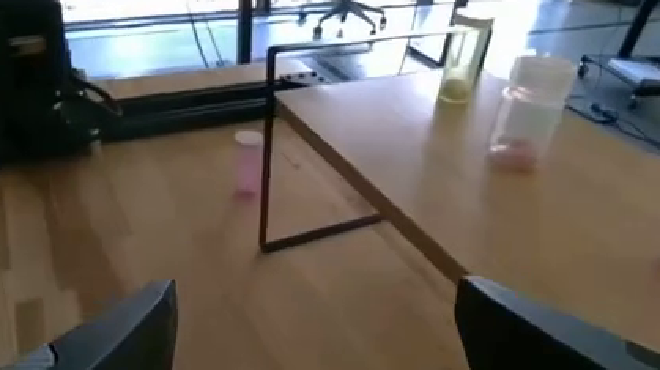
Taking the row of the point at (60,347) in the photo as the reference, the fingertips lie above it.
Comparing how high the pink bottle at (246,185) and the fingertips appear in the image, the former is higher.
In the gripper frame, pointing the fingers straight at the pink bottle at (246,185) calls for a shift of 1.7 inches left and 4.1 inches down.
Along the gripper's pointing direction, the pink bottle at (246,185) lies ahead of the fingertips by 16.1 inches.
